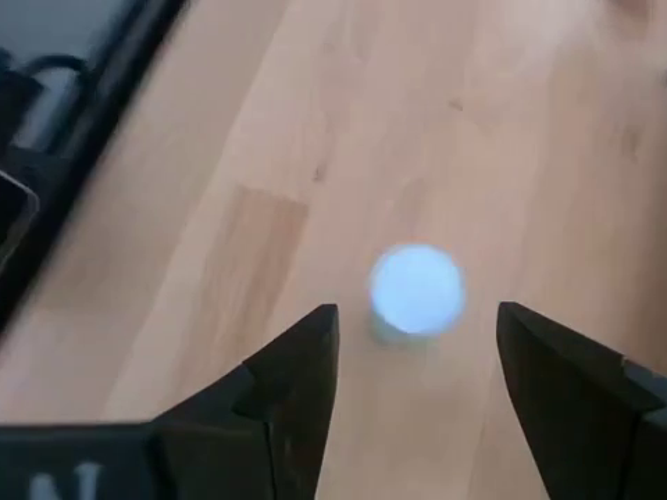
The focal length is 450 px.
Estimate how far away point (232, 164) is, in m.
0.20
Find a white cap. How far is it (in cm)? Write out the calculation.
Position in the image: (417, 289)
Edge pixels: (414, 244), (421, 337)
Span in pixels = sqrt((421 - 414)^2 + (337 - 244)^2) = 93 px
Physical span: about 2.7 cm
Depth = focal length * physical span / span in pixels = 450 * 2.7 / 93 = 13.1 cm
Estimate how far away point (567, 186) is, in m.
0.21
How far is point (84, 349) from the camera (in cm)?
17.6
